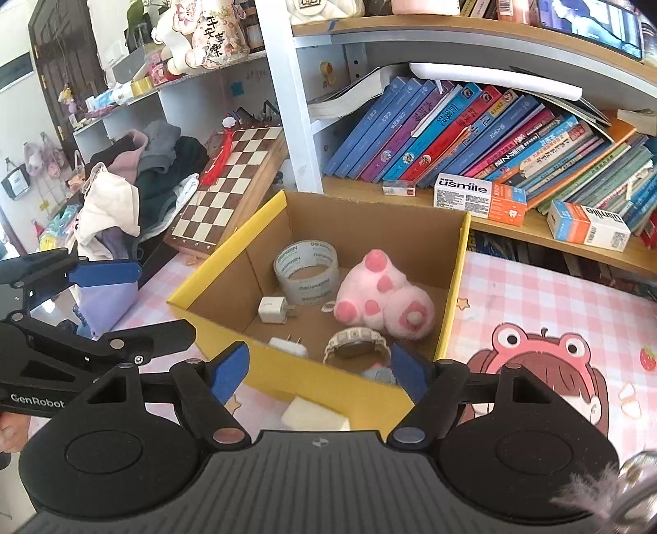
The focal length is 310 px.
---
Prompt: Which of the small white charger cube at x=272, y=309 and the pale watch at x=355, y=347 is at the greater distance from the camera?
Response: I think the small white charger cube.

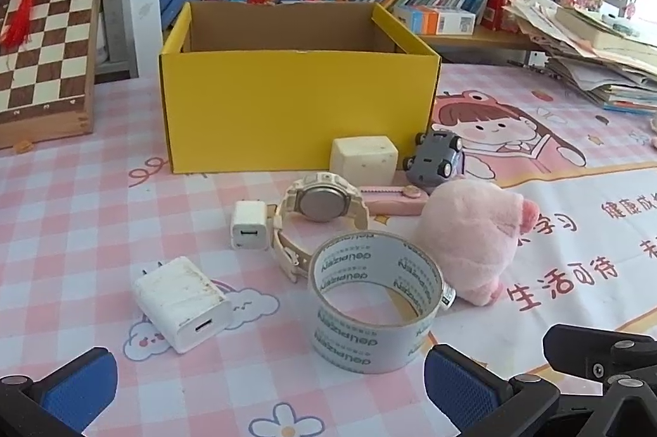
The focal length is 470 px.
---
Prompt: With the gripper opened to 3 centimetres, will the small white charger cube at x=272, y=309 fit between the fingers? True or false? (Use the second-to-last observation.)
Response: false

